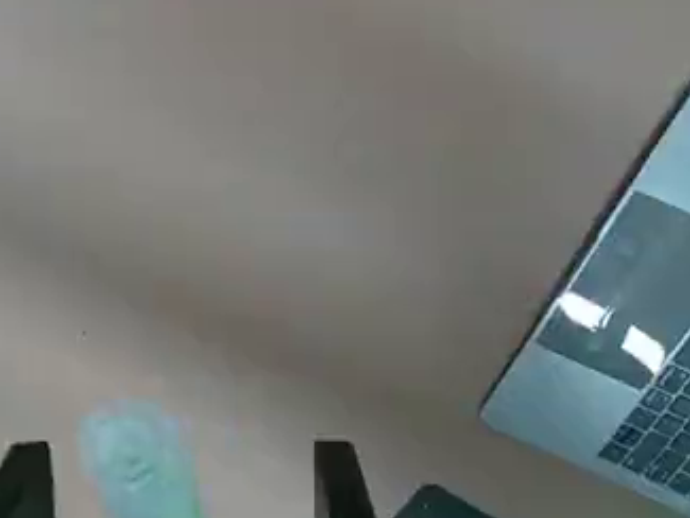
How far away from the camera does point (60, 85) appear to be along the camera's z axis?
1.934ft

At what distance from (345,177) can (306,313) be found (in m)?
0.12

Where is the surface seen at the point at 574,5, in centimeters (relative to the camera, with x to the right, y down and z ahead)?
(14.3, -16.0, 52.5)

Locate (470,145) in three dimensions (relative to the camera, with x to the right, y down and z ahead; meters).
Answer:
(0.085, -0.079, 0.579)

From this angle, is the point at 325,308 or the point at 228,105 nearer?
the point at 228,105

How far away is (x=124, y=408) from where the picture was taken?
28.89 inches

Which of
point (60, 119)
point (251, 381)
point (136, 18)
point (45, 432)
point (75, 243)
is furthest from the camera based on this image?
point (45, 432)

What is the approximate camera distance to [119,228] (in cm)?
64.4

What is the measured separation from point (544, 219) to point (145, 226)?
0.30 metres

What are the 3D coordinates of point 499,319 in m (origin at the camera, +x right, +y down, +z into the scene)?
(0.114, 0.044, 0.643)

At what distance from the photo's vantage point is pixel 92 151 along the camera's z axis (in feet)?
2.01

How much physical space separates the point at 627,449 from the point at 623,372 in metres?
0.07

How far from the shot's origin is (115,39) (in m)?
0.57

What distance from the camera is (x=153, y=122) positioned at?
596mm

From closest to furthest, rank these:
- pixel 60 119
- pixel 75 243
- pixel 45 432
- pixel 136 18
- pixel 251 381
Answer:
pixel 136 18 < pixel 60 119 < pixel 75 243 < pixel 251 381 < pixel 45 432

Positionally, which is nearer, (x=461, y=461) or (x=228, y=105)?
(x=228, y=105)

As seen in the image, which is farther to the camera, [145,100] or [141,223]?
[141,223]

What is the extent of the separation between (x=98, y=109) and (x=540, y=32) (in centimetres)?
31.7

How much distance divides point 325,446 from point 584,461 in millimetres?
576

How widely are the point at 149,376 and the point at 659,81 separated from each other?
1.508ft

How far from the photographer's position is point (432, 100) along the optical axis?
56.5 cm

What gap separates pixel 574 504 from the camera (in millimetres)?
719

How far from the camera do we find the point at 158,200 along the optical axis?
628 mm
